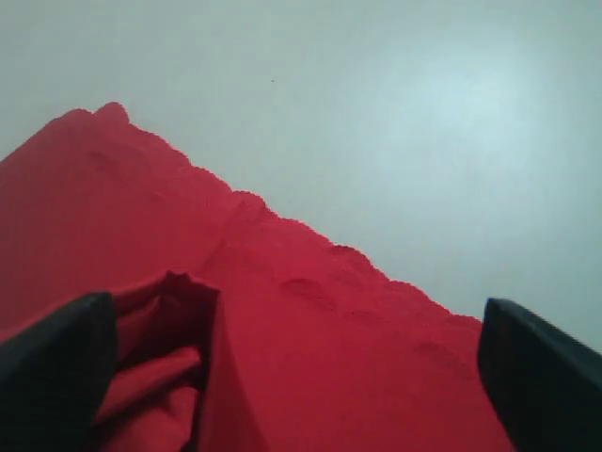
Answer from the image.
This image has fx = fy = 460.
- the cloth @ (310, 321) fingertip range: 11.7 centimeters
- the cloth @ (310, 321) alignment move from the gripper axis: right by 0.4 centimeters and down by 6.5 centimeters
